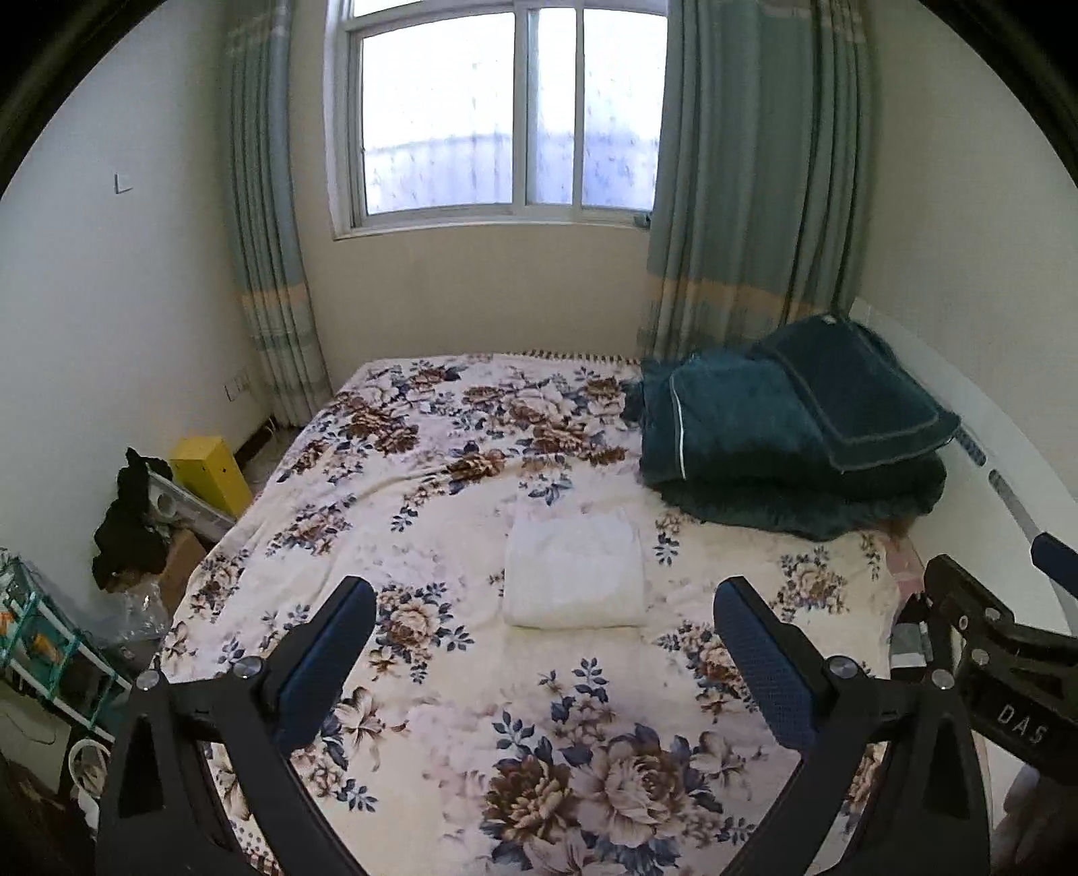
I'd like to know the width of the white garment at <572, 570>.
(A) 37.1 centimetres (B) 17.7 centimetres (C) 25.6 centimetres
(C) 25.6 centimetres
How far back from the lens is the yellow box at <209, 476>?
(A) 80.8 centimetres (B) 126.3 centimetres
(B) 126.3 centimetres
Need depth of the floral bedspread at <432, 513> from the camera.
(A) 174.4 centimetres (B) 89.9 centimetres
(B) 89.9 centimetres
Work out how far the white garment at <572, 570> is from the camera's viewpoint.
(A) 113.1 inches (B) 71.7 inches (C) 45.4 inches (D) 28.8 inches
(D) 28.8 inches
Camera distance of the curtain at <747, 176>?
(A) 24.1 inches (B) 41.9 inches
(B) 41.9 inches
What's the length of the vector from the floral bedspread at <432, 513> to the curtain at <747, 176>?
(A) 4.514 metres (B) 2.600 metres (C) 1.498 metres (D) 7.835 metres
(C) 1.498 metres
